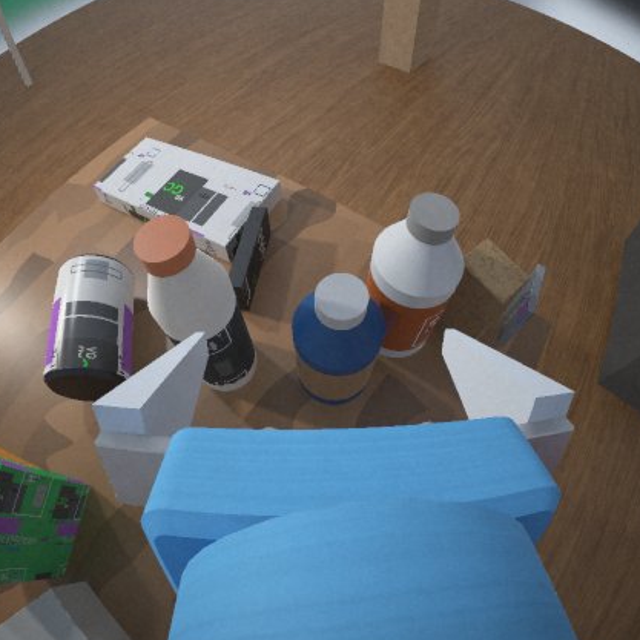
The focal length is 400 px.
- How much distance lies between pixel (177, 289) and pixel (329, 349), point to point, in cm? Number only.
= 9.3
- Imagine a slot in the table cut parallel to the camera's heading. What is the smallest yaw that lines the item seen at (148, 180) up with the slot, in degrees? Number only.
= 63
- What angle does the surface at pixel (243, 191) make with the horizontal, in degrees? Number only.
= 0
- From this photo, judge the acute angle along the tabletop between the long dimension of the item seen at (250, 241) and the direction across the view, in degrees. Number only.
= 81
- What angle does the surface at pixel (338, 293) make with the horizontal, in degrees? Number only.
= 0
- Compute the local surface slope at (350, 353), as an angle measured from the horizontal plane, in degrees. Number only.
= 55
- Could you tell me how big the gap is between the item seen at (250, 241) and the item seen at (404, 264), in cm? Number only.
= 9.8
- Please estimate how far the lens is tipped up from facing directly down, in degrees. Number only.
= 27
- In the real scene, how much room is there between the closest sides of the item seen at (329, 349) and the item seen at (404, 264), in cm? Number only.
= 0.7
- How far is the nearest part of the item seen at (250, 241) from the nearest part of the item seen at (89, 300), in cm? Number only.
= 8.6
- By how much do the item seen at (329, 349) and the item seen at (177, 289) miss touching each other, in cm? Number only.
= 3.4
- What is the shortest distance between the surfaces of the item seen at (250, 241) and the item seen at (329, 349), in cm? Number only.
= 6.2
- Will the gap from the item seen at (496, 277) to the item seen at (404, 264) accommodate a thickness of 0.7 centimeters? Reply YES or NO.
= NO
